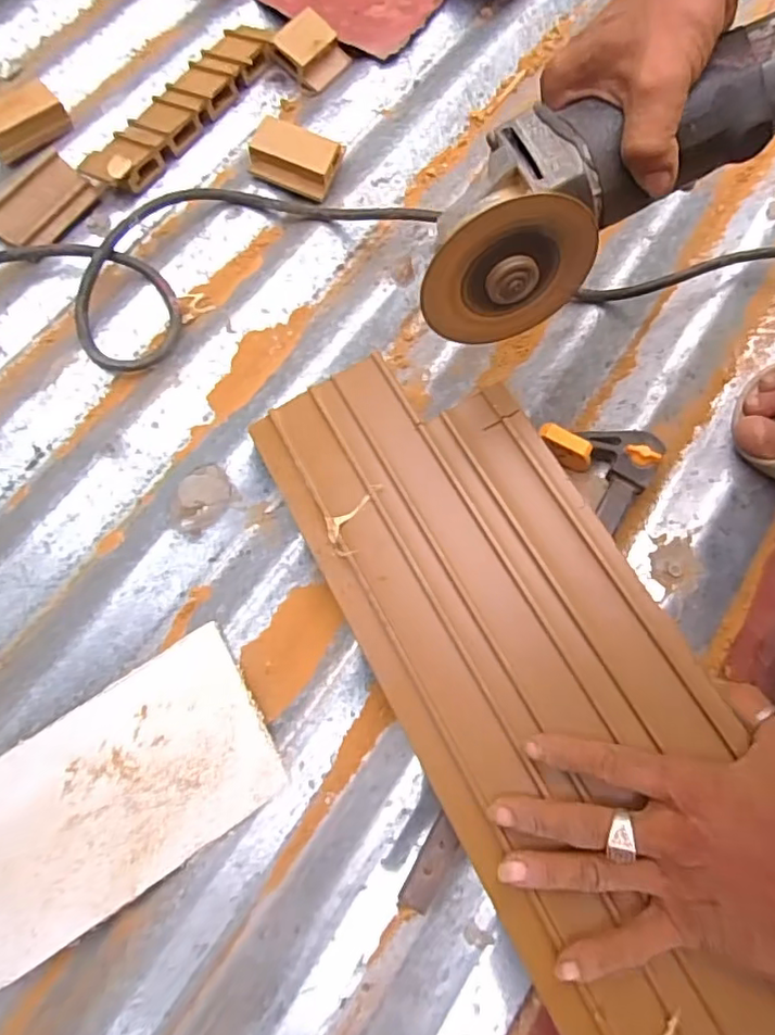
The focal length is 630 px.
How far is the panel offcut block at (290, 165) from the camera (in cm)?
54.5
